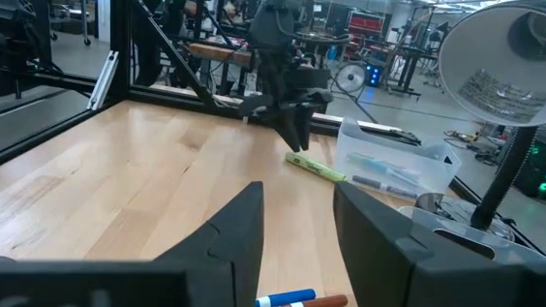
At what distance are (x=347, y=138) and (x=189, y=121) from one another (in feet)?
1.25

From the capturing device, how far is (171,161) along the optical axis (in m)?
0.55

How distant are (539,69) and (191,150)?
0.52 meters

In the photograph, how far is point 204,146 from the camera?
63.1cm

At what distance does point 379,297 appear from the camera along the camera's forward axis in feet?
0.24

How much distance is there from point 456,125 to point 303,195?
13.313ft

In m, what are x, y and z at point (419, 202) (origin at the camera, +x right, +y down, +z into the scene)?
(0.221, 0.074, 0.481)

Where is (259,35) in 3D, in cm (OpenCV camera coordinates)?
(-2.1, -18.3, 48.4)

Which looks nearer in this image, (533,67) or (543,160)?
(533,67)

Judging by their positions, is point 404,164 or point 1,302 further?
point 404,164

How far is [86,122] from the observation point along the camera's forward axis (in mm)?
632

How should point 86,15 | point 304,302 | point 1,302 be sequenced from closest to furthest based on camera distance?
point 1,302 < point 304,302 < point 86,15

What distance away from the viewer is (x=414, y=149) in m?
0.63

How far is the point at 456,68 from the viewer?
1.225ft

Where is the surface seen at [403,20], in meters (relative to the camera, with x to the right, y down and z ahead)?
(1.660, -1.694, 4.018)

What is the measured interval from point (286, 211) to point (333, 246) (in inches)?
3.47

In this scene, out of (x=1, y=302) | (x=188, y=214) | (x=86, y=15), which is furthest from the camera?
(x=86, y=15)

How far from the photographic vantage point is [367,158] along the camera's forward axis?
564 mm

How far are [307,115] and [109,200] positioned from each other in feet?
1.07

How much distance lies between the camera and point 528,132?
1.260 ft

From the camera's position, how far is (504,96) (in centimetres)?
35.4

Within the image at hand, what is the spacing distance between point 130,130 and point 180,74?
0.758 feet
